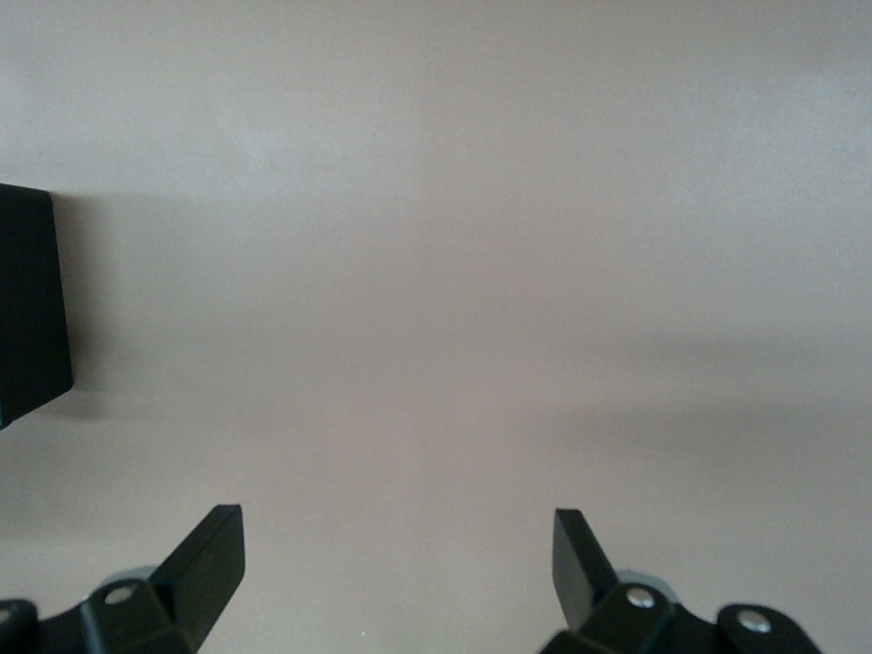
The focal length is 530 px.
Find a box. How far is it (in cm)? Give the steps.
Location: (29, 307)
Opposite edges: (36, 190), (36, 408)
Size in the image = 408 - 190 = 218 px
Real size ≈ 22.3 cm
Distance = focal length · real size / size in the image = 530 · 22.3 / 218 = 54.2 cm
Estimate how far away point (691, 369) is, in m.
0.530
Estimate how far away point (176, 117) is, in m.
0.526
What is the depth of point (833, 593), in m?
0.566
